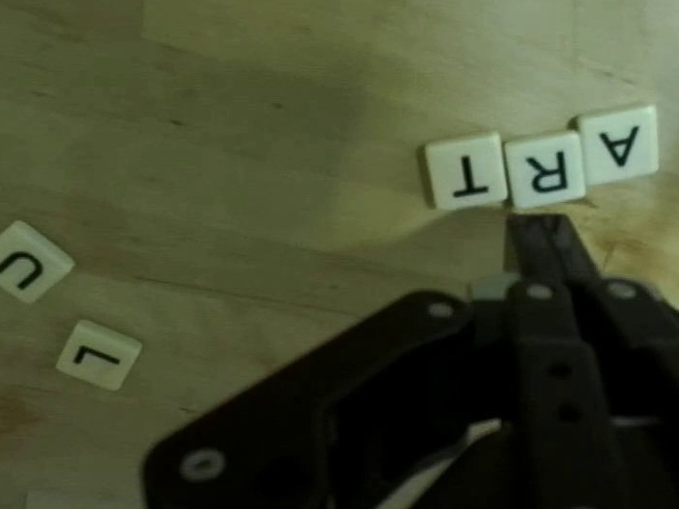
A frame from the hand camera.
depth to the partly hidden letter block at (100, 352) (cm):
20.0
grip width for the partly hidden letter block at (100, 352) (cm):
1.8
